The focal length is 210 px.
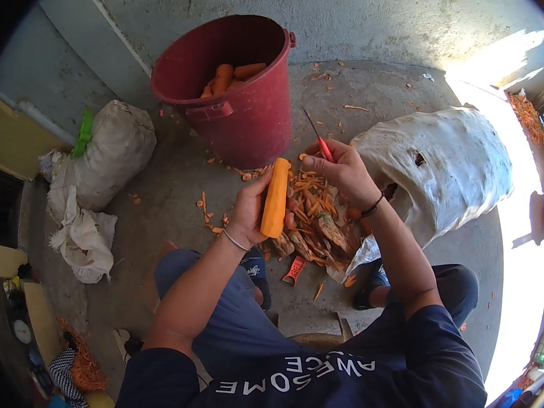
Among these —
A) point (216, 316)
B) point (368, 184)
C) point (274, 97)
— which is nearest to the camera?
point (368, 184)

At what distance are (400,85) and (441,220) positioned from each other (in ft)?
2.88

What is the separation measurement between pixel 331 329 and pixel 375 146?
71.7cm

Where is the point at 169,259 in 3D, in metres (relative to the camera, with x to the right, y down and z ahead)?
(-0.208, 0.112, 0.377)

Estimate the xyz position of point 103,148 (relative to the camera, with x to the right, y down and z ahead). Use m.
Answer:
(-0.739, -0.243, 0.667)

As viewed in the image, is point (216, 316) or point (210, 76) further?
point (210, 76)

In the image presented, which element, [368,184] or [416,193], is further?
[416,193]

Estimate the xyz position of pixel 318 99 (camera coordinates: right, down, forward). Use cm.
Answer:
(22.9, -53.4, 94.9)

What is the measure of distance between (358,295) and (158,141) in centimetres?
126.8

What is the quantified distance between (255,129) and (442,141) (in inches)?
24.87

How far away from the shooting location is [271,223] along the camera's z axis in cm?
32.2

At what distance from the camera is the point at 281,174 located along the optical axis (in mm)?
347

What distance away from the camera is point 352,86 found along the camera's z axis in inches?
37.17

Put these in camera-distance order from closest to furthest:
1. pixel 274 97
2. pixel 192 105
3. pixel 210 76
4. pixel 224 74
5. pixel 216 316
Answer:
pixel 216 316
pixel 192 105
pixel 274 97
pixel 224 74
pixel 210 76

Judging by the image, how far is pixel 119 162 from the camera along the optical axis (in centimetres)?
74.3

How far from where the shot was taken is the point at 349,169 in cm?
29.9

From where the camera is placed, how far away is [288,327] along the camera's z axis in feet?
2.41

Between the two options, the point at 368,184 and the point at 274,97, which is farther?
the point at 274,97

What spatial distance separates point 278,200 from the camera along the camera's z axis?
0.33m

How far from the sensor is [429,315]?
0.716 feet

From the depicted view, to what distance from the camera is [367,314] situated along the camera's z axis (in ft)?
2.33

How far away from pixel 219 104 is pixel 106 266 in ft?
2.98

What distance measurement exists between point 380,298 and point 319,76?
3.622 feet
